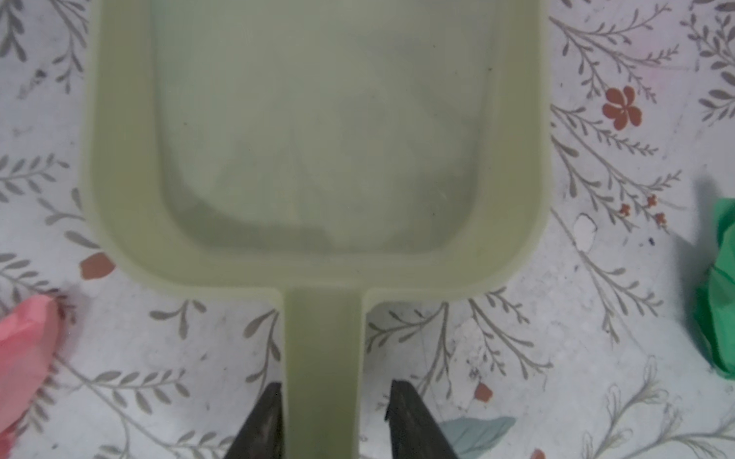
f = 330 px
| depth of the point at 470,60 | 111 millimeters |
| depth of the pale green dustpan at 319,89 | 105 millimeters |
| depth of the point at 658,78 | 123 millimeters |
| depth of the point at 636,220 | 124 millimeters |
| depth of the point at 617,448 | 127 millimeters |
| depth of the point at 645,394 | 128 millimeters |
